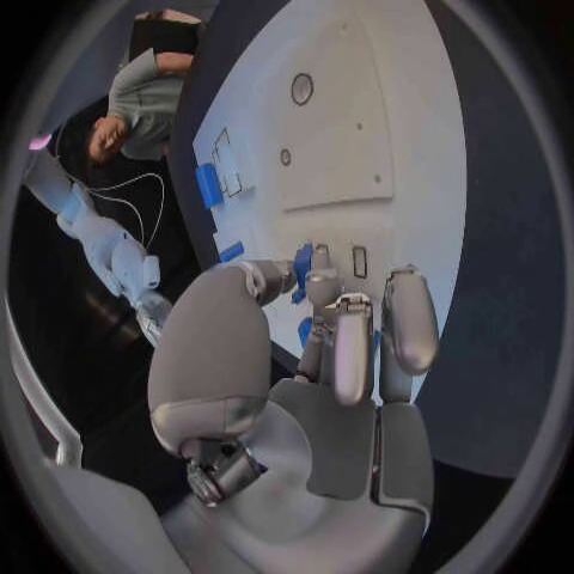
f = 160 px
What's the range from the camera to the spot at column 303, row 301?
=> Approximately 8.4 inches.
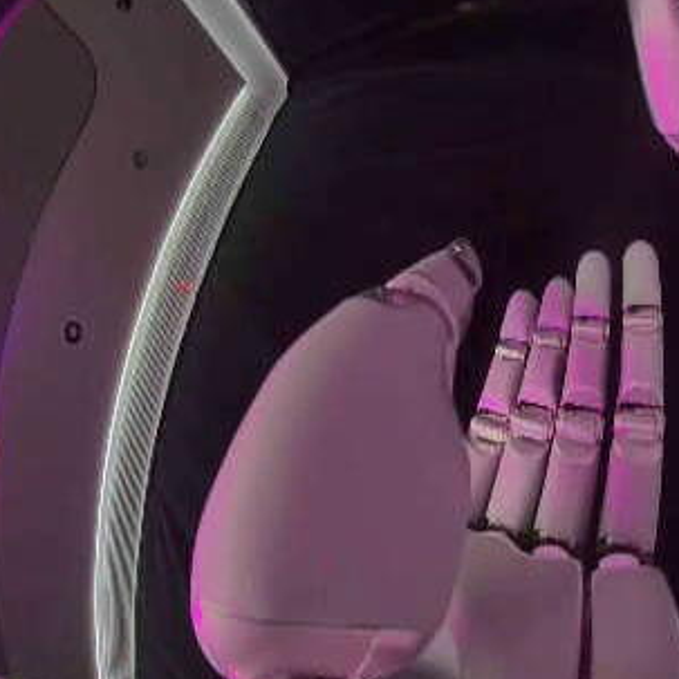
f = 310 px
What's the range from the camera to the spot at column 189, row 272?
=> Approximately 52.7 inches.
